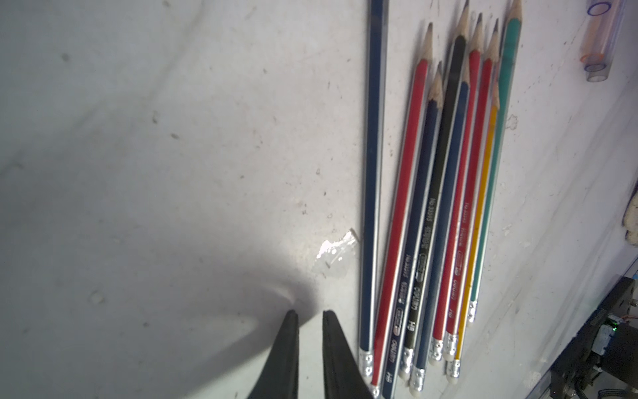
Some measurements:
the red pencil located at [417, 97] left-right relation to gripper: Right.
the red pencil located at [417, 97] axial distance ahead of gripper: 48 millimeters.
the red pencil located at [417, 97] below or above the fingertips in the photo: Above.
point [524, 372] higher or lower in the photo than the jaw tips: Lower.
